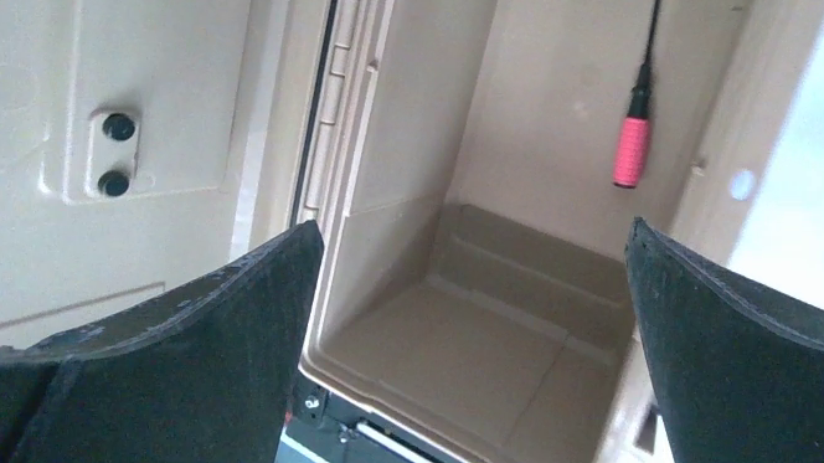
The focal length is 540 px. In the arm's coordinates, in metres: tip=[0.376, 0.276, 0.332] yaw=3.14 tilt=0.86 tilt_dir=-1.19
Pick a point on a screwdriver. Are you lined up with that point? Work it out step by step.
Screwdriver: at (637, 130)
Going straight down, the gripper lands at: (629, 154)
Gap right in the image ≈ 0.006 m
Gap up in the image ≈ 0.019 m
Image right, in the arm's axes = (cos(yaw), sin(yaw)) = (cos(3.14), sin(3.14)) = (-1.000, 0.002)
Image up, in the arm's axes = (-sin(yaw), cos(yaw)) = (-0.002, -1.000)
Move = gap right × image right + gap up × image up = 0.006 × (-1.000, 0.002) + 0.019 × (-0.002, -1.000) = (-0.006, -0.019) m
Goal = tip + move = (0.376, 0.276) + (-0.006, -0.019) = (0.370, 0.257) m
Distance to move = √((-0.006)² + (-0.019)²) = 0.01992 m
Lined up (within 0.02 m)? 0.01992 < 0.02, so yes
